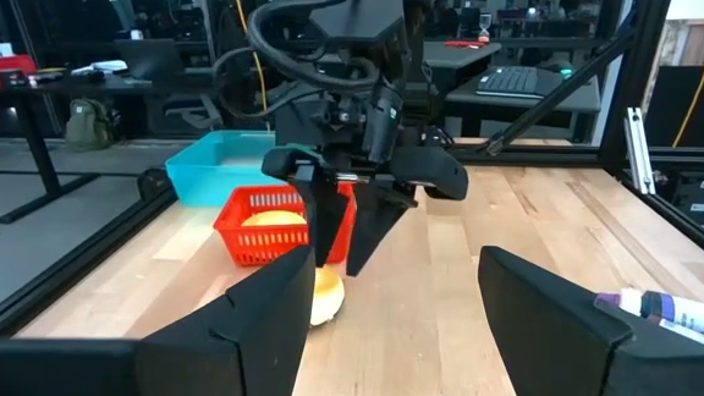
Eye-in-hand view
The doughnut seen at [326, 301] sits 37 centimetres from the camera.
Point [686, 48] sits 255 centimetres from the camera.
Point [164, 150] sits 338 centimetres from the camera.
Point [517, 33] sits 317 centimetres from the camera.
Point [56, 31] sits 340 centimetres from the camera.
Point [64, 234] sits 214 centimetres from the camera.
